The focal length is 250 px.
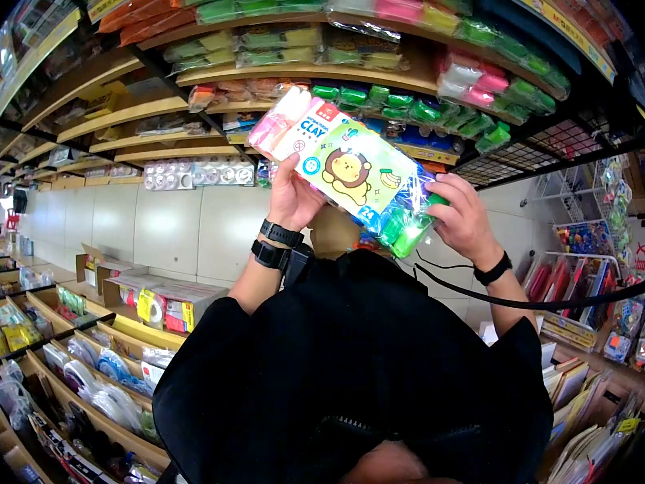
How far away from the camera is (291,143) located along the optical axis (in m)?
0.354

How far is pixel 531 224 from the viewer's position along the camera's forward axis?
1705 mm

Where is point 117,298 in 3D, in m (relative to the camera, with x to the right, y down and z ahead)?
(-1.252, 0.355, 1.113)

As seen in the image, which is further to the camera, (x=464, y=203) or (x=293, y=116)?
(x=293, y=116)

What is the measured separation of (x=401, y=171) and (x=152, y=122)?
0.987 m

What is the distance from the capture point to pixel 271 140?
0.363 metres

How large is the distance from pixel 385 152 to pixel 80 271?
2426 mm

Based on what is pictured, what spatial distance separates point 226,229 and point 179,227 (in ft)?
1.224

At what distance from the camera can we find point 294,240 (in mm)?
394

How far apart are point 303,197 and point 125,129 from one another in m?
1.032

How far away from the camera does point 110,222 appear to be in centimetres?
149.1

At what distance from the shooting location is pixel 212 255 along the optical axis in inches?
58.82

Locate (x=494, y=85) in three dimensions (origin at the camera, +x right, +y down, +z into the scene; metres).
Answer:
(0.358, -0.320, 0.343)

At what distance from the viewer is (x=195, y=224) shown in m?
1.507

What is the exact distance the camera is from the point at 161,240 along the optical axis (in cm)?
149.8

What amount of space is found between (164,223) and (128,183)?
484 millimetres

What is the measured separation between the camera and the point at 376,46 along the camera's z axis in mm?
362

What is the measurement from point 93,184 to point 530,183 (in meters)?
3.872

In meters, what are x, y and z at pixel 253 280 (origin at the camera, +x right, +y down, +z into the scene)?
(-0.110, 0.061, 0.386)
